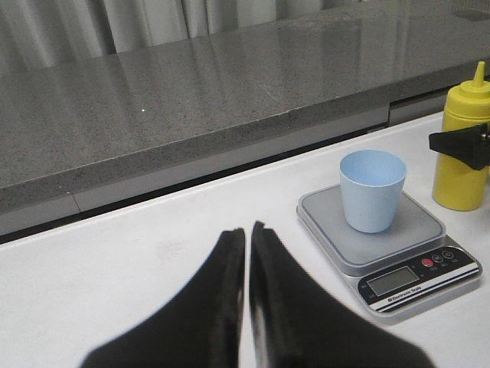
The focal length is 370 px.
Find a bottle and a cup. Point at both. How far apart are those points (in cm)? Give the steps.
Bottle: pixel (458, 189), depth ≈ 51.5 cm
Cup: pixel (373, 174), depth ≈ 47.2 cm
Offset in the image plane ≈ 13.1 cm
Depth offset = 51.5 - 47.2 = 4.3 cm
Total distance = √(offset in the image plane² + depth offset²) = √(13.1² + 4.3²) = 13.8 cm
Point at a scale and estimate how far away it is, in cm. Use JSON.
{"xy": [407, 268], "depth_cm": 43.3}
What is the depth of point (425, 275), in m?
0.42
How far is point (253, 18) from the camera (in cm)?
122.0
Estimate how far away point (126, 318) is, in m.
0.45
